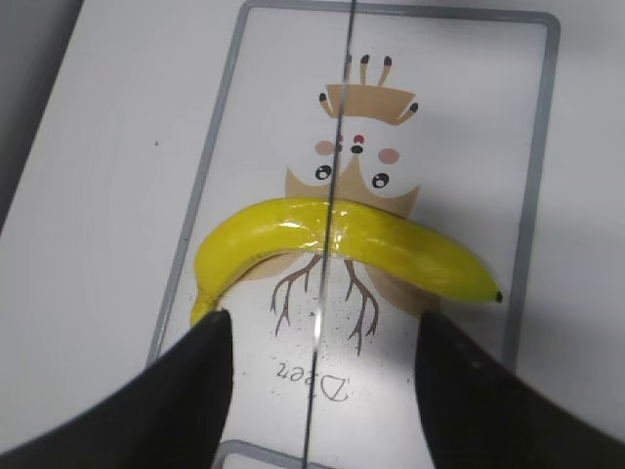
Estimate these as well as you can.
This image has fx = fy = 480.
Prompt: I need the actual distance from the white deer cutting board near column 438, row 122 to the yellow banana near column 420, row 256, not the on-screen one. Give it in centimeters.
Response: ~10 centimeters.

